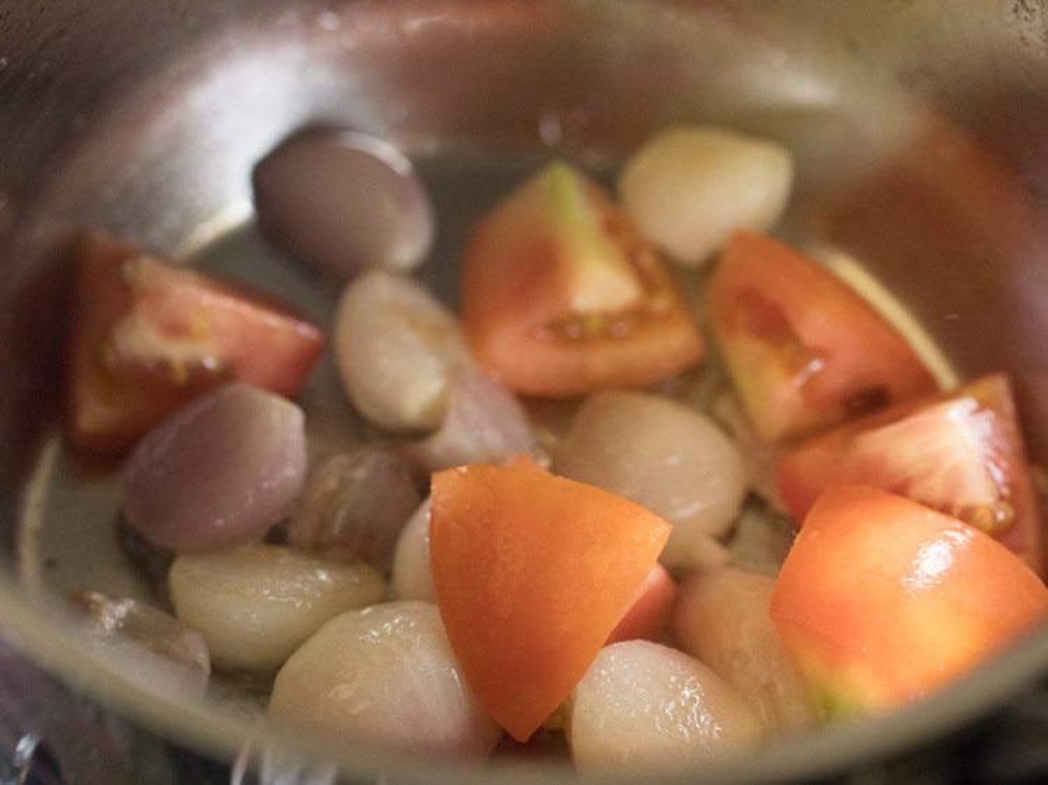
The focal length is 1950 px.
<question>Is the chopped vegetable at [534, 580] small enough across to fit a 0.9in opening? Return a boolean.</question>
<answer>False</answer>
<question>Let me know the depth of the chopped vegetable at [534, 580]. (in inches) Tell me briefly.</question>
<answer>Looks like 11.1in.</answer>
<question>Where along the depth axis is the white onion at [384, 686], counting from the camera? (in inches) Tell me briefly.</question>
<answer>I'd estimate 10.9in.</answer>
